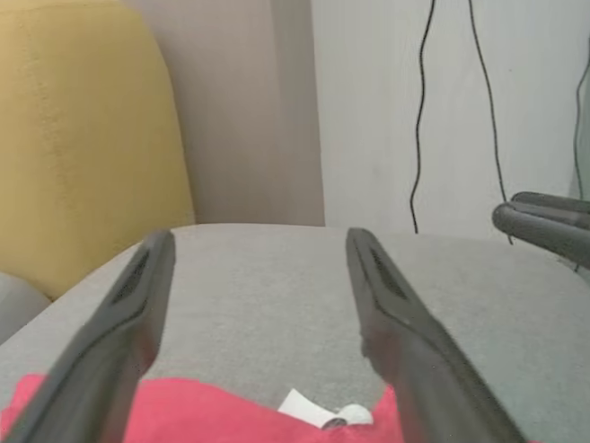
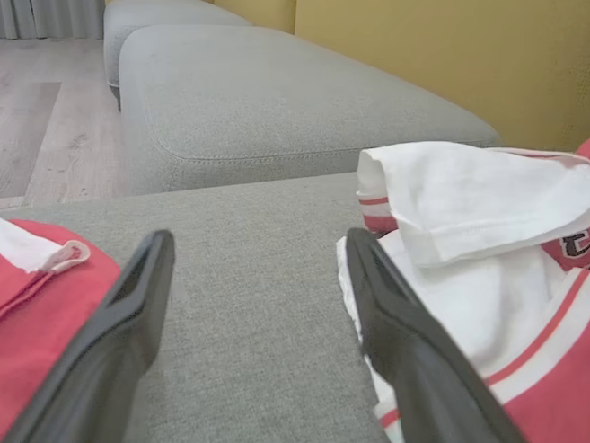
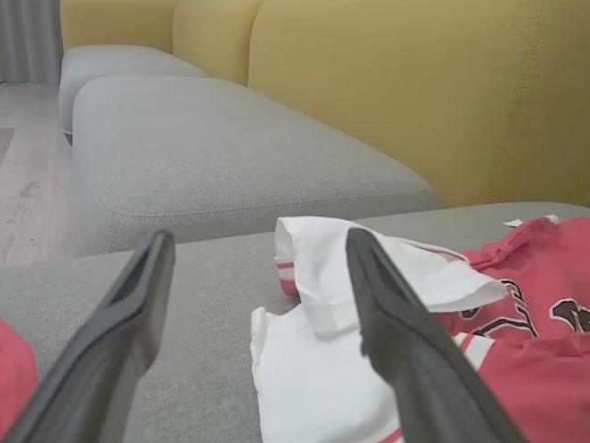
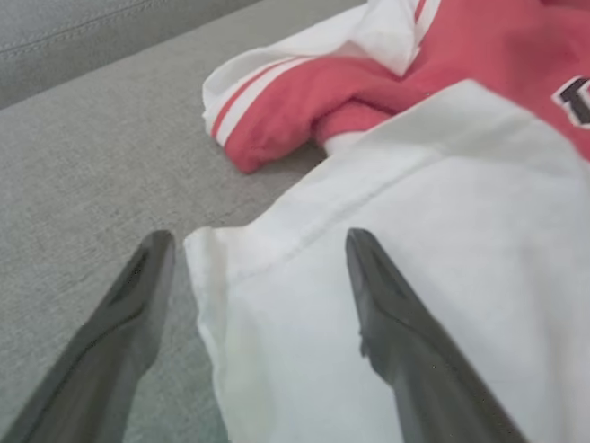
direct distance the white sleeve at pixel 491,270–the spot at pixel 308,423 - 5.3 centimetres
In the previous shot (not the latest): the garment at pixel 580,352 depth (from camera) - 26.3 centimetres
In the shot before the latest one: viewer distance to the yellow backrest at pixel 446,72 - 77.1 centimetres
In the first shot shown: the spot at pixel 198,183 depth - 83.6 centimetres
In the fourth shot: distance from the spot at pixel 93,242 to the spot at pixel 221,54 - 12.7 centimetres
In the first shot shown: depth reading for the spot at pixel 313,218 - 98.5 centimetres
